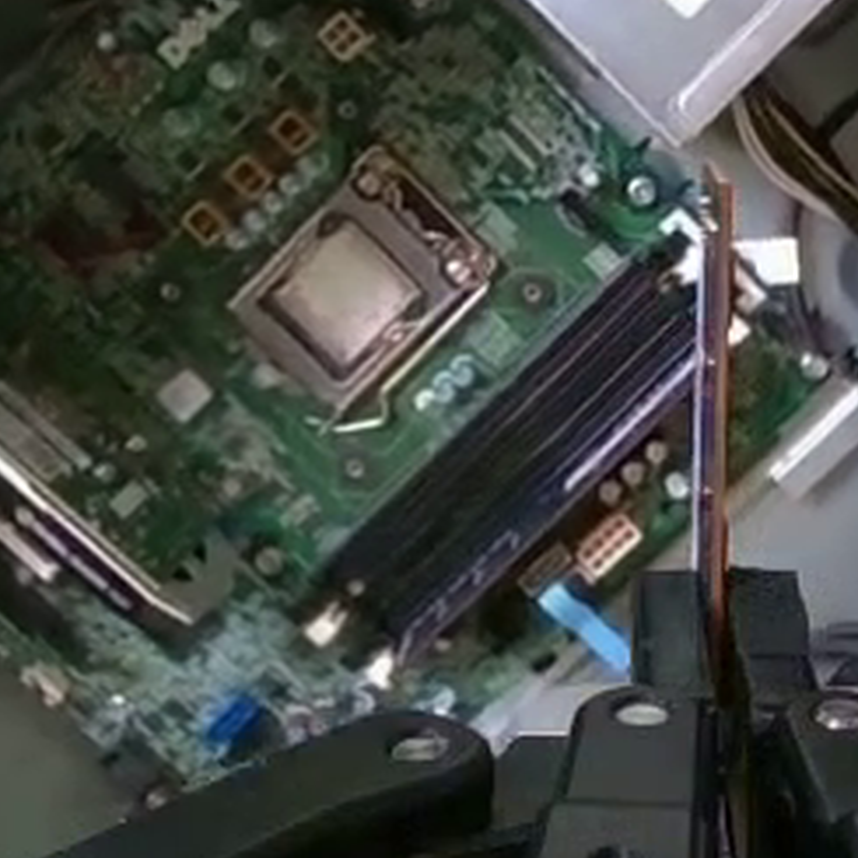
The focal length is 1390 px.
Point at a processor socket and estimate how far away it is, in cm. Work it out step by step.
Location: (379, 271)
Endpoints: (281, 367), (442, 206)
Span in the image = sqrt((442 - 281)^2 + (367 - 206)^2) = 228 px
Actual span: about 6.7 cm
Distance = focal length * actual span / span in the image = 1390 * 6.7 / 228 = 40.8 cm
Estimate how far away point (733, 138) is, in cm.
40.9
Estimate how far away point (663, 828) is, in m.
0.10
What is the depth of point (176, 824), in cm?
9.9
